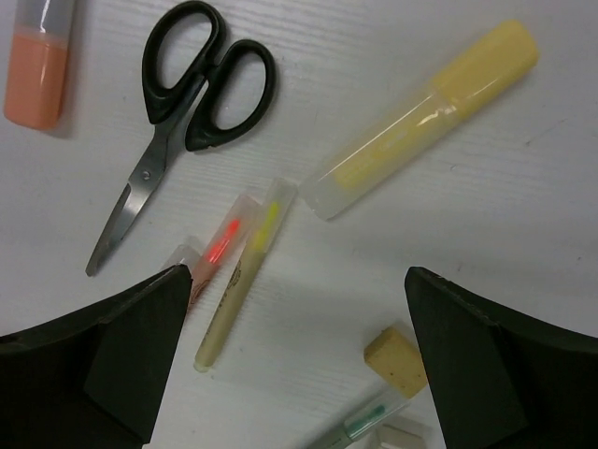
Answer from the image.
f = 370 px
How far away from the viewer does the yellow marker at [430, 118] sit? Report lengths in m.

Approximately 0.165 metres

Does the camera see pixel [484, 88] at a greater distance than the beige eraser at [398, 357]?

No

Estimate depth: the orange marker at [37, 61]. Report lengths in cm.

Approximately 17.1 centimetres

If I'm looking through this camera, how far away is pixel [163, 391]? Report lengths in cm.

Approximately 12.3 centimetres

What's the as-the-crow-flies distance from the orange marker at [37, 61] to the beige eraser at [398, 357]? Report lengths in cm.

Approximately 22.7 centimetres

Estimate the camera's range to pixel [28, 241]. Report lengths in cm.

Approximately 20.8 centimetres

